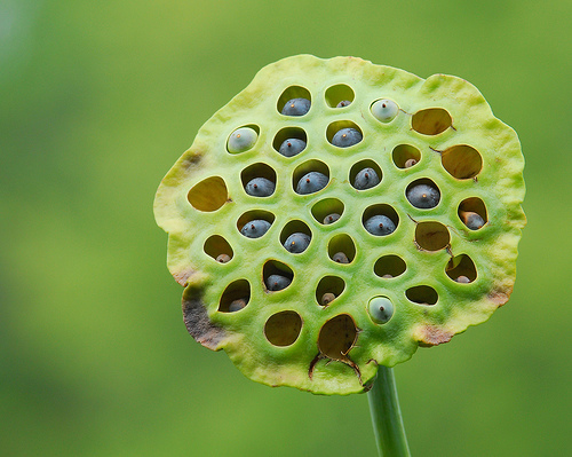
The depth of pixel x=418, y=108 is 28.0 cm.
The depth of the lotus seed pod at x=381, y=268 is 26.8 cm.
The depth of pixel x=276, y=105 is 28.6 cm.
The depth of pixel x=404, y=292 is 26.1 cm.
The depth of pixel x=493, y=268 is 26.3 cm.
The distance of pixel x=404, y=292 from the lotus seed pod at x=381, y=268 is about 1.1 cm.
